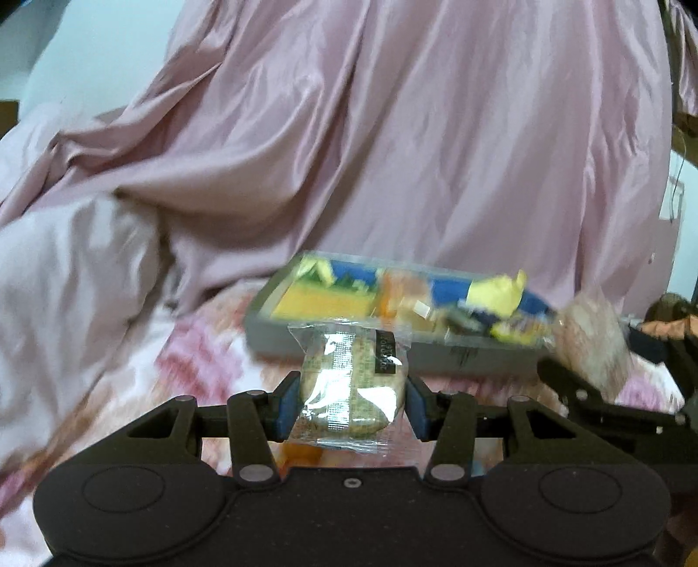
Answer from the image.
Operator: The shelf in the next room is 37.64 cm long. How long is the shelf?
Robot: 37.64 cm
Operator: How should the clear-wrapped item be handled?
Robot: Hold it gently by its sides so the wrapper doesn't tear and the contents aren't crushed.
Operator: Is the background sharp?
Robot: No, it's rather blurry.
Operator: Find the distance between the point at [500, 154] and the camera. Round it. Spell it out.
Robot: forty-seven centimetres
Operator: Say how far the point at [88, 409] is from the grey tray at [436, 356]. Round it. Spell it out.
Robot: thirty-two centimetres
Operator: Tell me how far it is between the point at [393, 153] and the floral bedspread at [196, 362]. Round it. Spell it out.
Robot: forty-seven centimetres
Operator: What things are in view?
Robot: A gripper holding a clear-wrapped item, a second dark gripper, a box of assorted items, a floral bed cover and pink fabric are in view.
